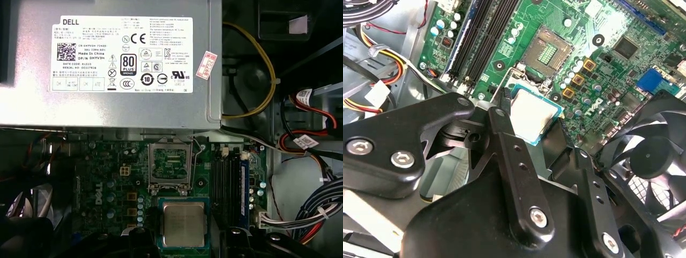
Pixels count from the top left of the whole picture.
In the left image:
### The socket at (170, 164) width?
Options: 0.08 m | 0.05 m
0.05 m

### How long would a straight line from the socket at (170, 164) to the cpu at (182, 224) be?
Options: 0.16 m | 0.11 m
0.11 m

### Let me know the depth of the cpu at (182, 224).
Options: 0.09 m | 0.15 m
0.15 m

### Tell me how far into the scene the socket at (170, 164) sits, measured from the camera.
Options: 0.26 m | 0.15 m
0.26 m

